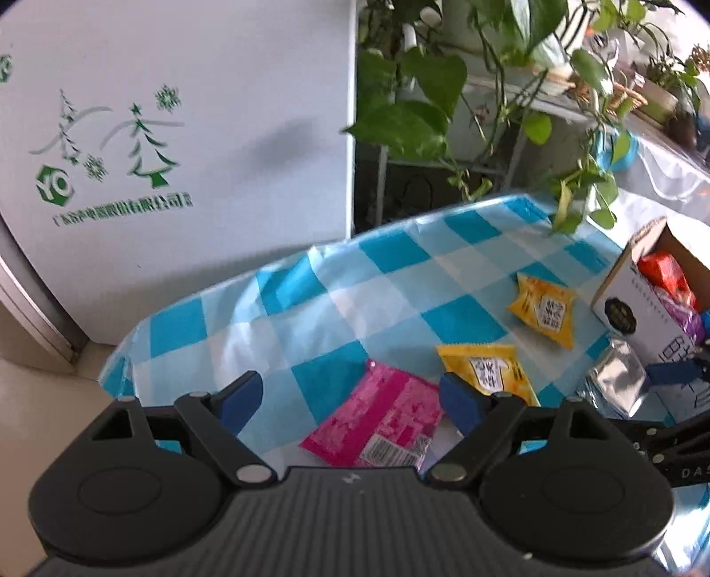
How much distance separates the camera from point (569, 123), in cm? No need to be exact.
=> Approximately 33 centimeters
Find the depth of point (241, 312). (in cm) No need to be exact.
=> Approximately 27 centimeters
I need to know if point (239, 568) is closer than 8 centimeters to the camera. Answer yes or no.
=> Yes
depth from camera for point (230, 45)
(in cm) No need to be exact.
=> Approximately 18 centimeters
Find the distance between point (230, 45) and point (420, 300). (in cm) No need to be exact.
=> Approximately 26 centimeters
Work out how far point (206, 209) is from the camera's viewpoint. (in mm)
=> Approximately 299 millimeters
